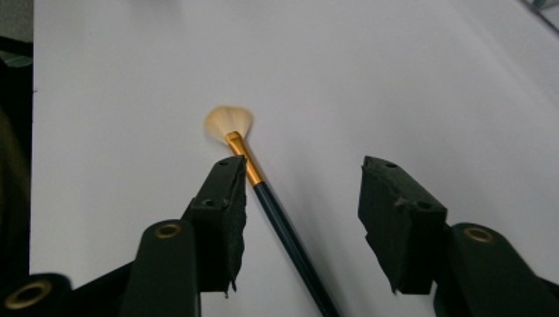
[request] Please tell me the depth of the brush near (x=285, y=231) as seen from the camera.
[reply] Approximately 14.7cm.
[request] Quick check: how far is the brush near (x=285, y=231) from the spot at (x=316, y=281)?
[reply] Roughly 2.6cm.
[request] Determine whether the spot at (x=316, y=281) is positioned farther from the camera than the spot at (x=39, y=158).
[reply] no
[request] Straight-line distance, the spot at (x=39, y=158) to the spot at (x=385, y=133)?
[reply] Roughly 20.9cm.
[request] Please estimate how far the spot at (x=407, y=57) lies from the spot at (x=422, y=95).
[reply] About 2.8cm.
[request] Please determine whether the spot at (x=189, y=166) is closer to the camera than the spot at (x=341, y=221).
[reply] no
[request] please estimate depth for the spot at (x=385, y=133)
[reply] Its depth is about 16.5cm.
